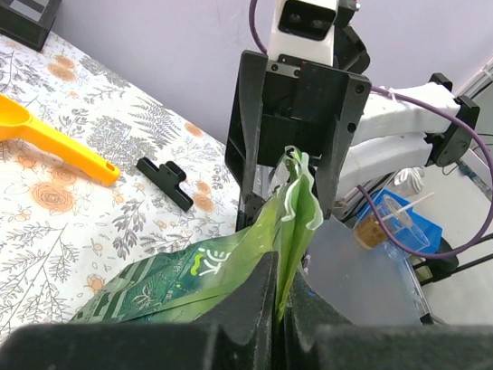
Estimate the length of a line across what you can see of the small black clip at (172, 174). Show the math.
Real size ≈ 4.1 cm
Endpoints: (160, 188), (179, 167)
Apparent size = sqrt((179 - 160)^2 + (188 - 167)^2) = 28 px
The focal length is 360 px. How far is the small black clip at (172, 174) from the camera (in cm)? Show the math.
Distance = focal length * real size / apparent size = 360 * 4.1 / 28 = 52.7 cm
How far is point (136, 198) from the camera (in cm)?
47.9
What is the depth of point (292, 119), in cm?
32.4
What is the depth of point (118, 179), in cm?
47.9
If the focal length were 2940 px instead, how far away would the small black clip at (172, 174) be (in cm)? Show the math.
Distance = focal length * real size / apparent size = 2940 * 4.1 / 28 = 430.5 cm
